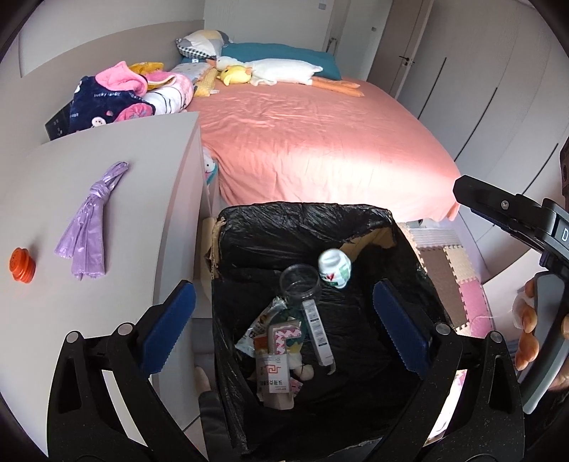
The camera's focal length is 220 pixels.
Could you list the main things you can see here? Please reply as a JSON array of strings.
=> ["table", "purple cloth", "small orange round object", "pile of clothes", "bed", "pillows", "plush toys", "bin with a black liner", "trash", "gripper", "foam floor mat", "hand", "door"]
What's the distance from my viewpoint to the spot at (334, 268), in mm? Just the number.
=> 448
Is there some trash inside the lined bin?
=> Yes, there is.
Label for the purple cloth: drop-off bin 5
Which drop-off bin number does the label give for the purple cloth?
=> The label gives drop-off bin 5 for the purple cloth.
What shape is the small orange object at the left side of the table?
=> It is round, like a short disc or a small lid.
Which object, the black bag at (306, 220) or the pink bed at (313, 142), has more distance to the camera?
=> pink bed
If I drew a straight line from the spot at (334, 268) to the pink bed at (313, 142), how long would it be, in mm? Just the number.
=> 618
